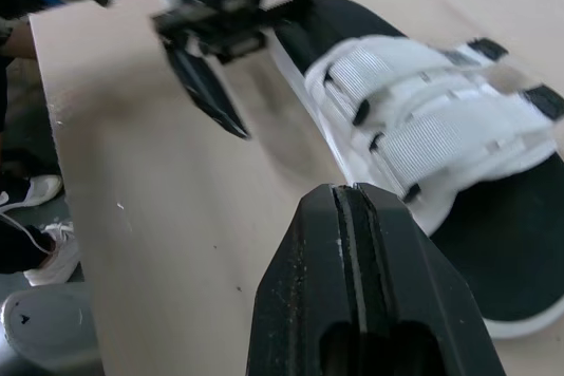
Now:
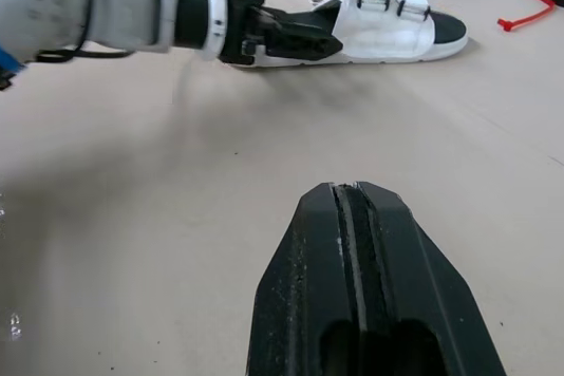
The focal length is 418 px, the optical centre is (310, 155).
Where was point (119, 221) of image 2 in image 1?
[209, 132]
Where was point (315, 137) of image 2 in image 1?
hidden
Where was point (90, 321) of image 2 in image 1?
[202, 219]
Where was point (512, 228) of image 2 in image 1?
out of view
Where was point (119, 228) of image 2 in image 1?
[211, 138]
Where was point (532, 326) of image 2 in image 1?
out of view
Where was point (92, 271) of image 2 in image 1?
[194, 177]
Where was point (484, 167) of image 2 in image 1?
out of view
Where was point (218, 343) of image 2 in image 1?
hidden
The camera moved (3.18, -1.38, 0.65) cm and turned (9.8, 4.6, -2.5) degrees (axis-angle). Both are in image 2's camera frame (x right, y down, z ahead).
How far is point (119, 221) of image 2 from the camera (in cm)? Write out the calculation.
Same point in image 1: (209, 132)
Lens distortion: small
Corrected for the turn = (209, 132) rotated by (-9.8, -4.6, 2.5) degrees = (172, 199)
Disparity in x = 172 - 119 = 53 px
Pixels from centre = 172 - 310 = -138 px
Depth = (focal length * move right - pixels from centre * move ahead) / disparity = (418 * 3.18 - (-138) * 0.65) / 53 = (1329.24 - (-89.7)) / 53 = 1418.94 / 53 = 26.8 cm
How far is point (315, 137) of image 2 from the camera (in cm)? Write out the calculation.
Same point in image 1: hidden, so can't triangulate
Estimated depth: about 32.3 cm
